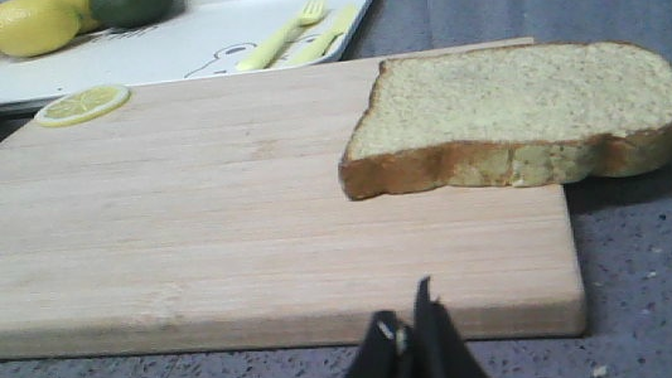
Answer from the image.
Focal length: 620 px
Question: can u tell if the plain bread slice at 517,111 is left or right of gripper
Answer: right

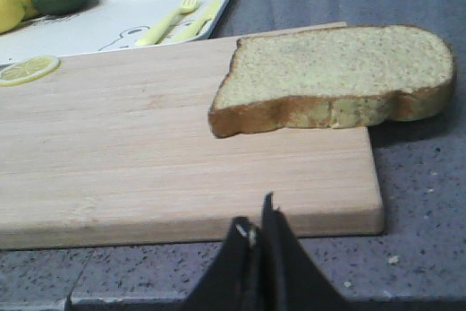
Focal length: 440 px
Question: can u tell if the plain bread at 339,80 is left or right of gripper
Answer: right

